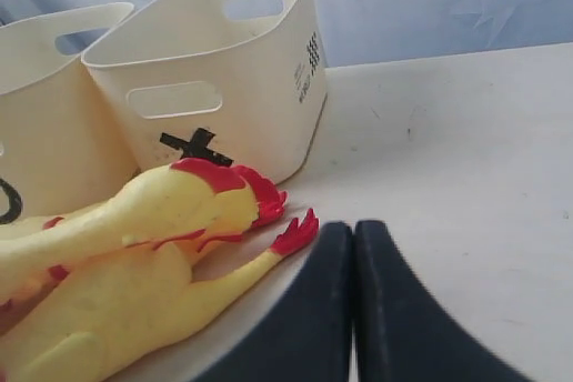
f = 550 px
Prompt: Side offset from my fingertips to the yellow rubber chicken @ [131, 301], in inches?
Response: left 5.2 inches

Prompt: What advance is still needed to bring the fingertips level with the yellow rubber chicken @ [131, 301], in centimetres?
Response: 17.5 centimetres

